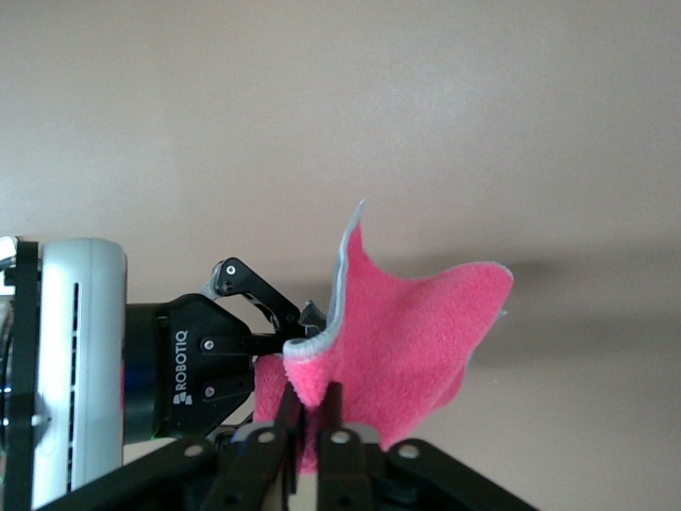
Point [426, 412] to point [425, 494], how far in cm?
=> Roughly 8.3 centimeters in a straight line.
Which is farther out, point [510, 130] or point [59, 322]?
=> I'd go with point [510, 130].
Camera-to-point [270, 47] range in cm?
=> The depth is 45.6 centimeters.
